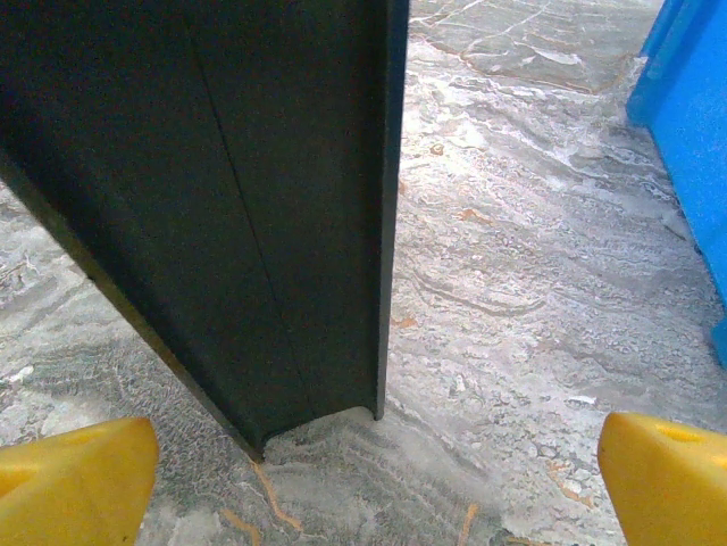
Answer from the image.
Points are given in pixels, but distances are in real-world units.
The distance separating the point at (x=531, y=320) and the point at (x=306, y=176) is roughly 124 mm.
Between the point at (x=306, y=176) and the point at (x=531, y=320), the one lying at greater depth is the point at (x=531, y=320).
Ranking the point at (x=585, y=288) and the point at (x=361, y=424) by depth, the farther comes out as the point at (x=585, y=288).
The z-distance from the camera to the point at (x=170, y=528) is 129 mm.
